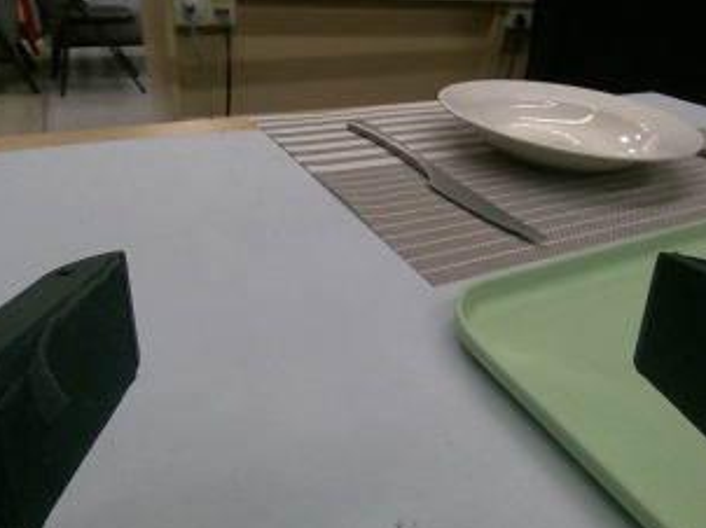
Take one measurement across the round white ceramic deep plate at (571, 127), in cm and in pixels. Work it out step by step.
Actual span: about 19.1 cm
Opposite edges: (447, 108), (698, 149)
Span in the image = sqrt((698 - 447)^2 + (149 - 108)^2) = 254 px
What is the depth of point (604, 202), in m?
0.37
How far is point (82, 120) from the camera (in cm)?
255.2
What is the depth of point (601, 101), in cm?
49.3
